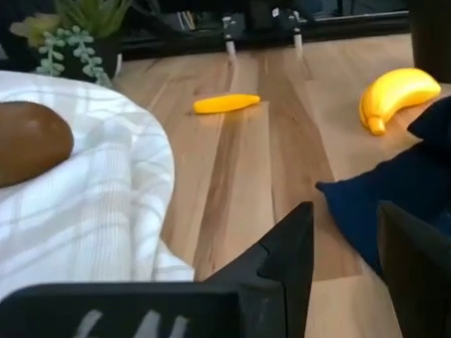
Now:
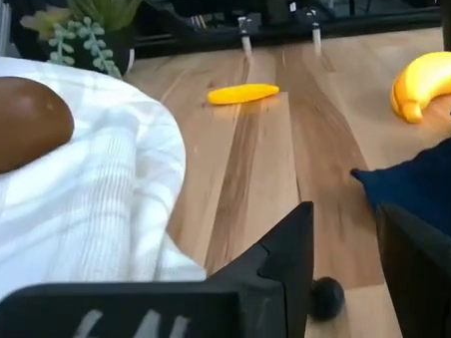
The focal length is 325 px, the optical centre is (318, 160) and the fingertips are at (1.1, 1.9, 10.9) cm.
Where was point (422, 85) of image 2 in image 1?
[386, 100]
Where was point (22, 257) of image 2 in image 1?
[43, 263]
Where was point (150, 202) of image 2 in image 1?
[145, 213]
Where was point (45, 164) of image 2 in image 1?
[52, 178]
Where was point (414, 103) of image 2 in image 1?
[378, 117]
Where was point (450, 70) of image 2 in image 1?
[413, 85]
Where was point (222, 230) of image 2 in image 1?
[206, 237]
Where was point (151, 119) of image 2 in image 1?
[141, 129]
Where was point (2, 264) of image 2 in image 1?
[25, 269]
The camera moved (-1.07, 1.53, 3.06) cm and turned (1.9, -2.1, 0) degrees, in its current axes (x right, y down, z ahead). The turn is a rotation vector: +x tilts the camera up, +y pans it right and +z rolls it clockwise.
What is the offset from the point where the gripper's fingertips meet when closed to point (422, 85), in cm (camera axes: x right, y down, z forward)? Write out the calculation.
Same point in image 1: (386, 100)
Lens distortion: small
Without the rotation = (386, 100) rotated by (-1.9, 2.1, 0) degrees = (398, 111)
Shift in y = 111 - 85 = 26 px
Pixels from centre = 111 - 160 = -49 px
Depth = (focal length * move down - pixels from centre * move ahead) / shift = (325 * 1.53 - (-49) * 3.06) / 26 = (497.25 - (-149.94)) / 26 = 647.19 / 26 = 24.9 cm
Right of the camera = (x - centre x) * depth / focal length = (422 - 318) * 24.9 / 325 = 8.0 cm
Down from the camera = (y - centre y) * depth / focal length = (85 - 160) * 24.9 / 325 = -5.7 cm
Offset = (right, down, depth) - fingertips = (8.0, -5.7, 24.9) - (1.1, 1.9, 10.9) = (6.9, -7.6, 14.0) cm
Between the fingers? no
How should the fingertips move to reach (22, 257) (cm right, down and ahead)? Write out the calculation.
Same point in image 1: (43, 263)
Lens distortion: small
Without the rotation = (43, 263) rotated by (-1.9, 2.1, 0) degrees = (60, 272)
Shift in x = 60 - 22 = 38 px
Pixels from centre = 60 - 318 = -258 px
Depth = (focal length * move right - pixels from centre * move ahead) / shift = (325 * (-1.07) - (-258) * 3.06) / 38 = (-347.75 - (-789.48)) / 38 = 441.73 / 38 = 11.6 cm
Right of the camera = (x - centre x) * depth / focal length = (22 - 318) * 11.6 / 325 = -10.6 cm
Down from the camera = (y - centre y) * depth / focal length = (257 - 160) * 11.6 / 325 = 3.5 cm
Offset = (right, down, depth) - fingertips = (-10.6, 3.5, 11.6) - (1.1, 1.9, 10.9) = (-11.7, 1.6, 0.7) cm
Between the fingers? no
